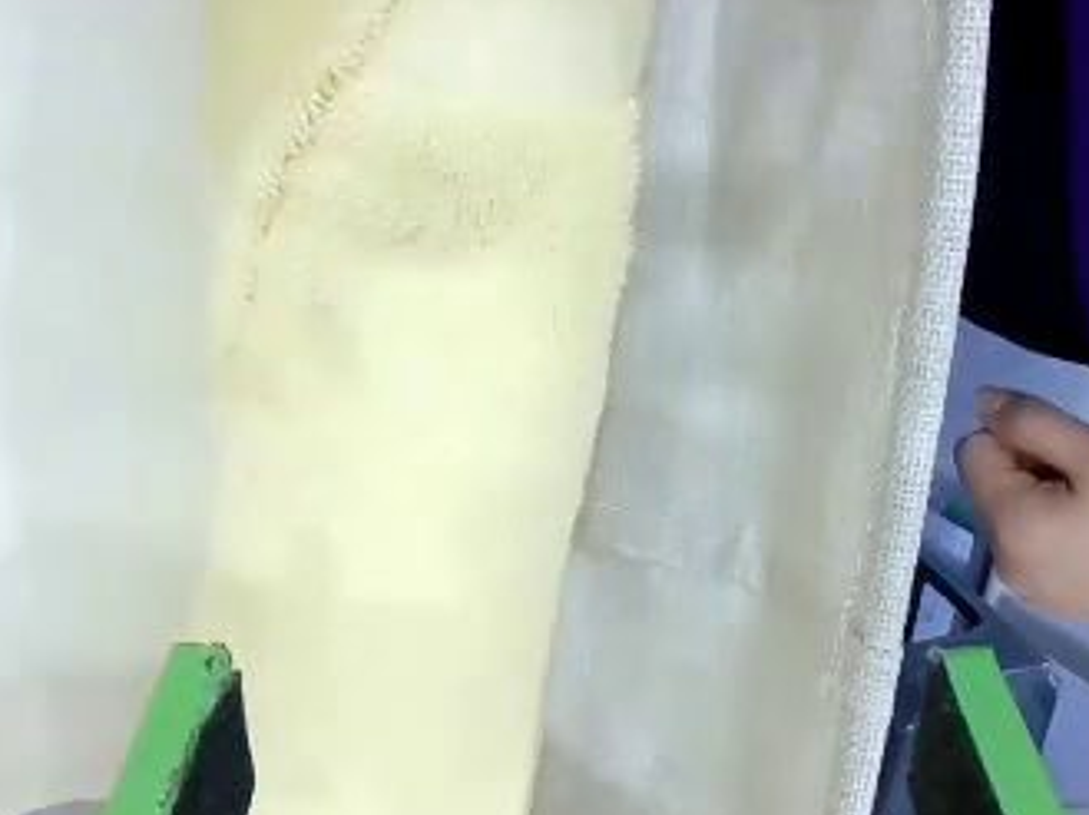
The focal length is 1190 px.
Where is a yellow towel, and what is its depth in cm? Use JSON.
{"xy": [422, 74], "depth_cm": 17.0}
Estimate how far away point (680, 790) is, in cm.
24.9
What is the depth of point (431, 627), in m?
0.21
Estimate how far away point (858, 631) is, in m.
0.20
